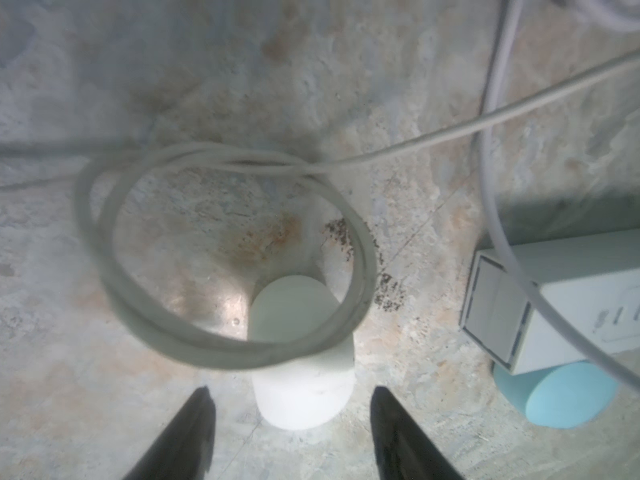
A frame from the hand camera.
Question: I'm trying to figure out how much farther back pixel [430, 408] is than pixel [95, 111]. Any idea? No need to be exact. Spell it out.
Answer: Nine centimetres.

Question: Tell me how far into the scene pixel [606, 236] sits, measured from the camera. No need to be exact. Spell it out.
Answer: Fifteen centimetres.

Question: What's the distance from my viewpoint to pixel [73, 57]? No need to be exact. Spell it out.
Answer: Seven centimetres.

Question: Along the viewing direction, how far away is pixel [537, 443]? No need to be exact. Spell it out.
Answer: Twenty-one centimetres.

